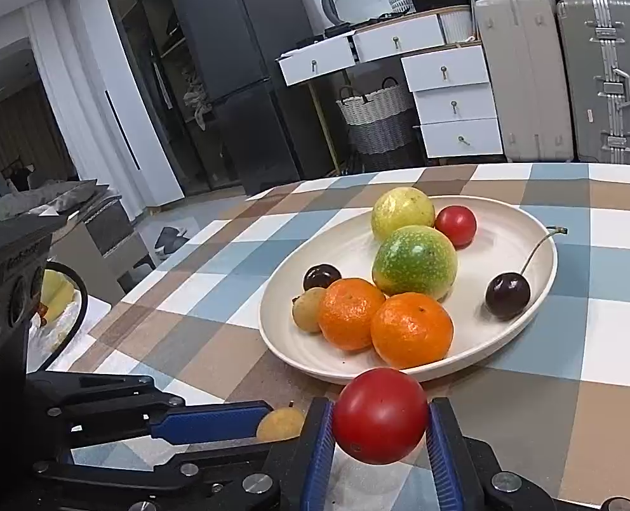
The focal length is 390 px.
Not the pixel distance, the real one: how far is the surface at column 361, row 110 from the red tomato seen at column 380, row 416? 203 centimeters
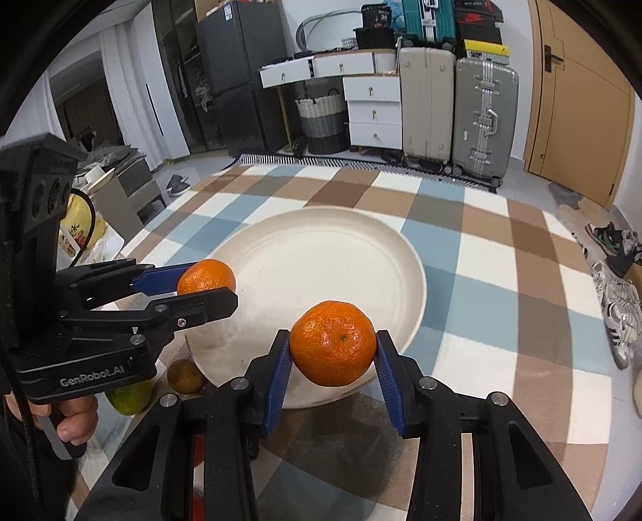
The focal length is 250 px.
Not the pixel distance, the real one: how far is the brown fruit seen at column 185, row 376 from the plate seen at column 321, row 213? 21 centimeters
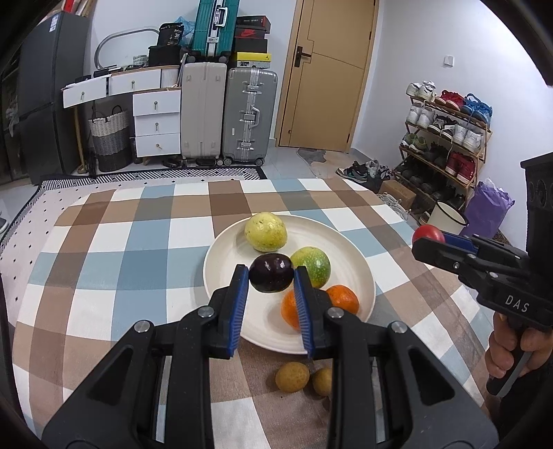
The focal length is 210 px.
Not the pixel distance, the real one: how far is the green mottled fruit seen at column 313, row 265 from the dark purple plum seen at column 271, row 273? 12 centimeters
